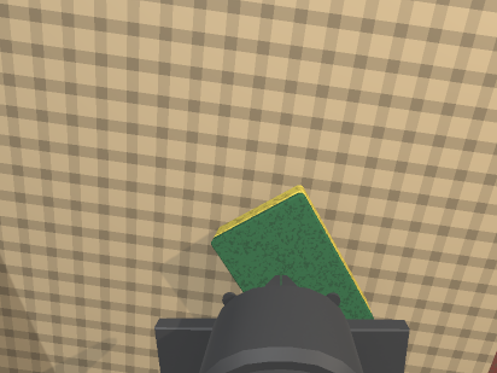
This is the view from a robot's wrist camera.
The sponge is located 4.3 centimeters from the end effector's fingertips.
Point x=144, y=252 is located 12.3 centimeters from the end effector's fingertips.
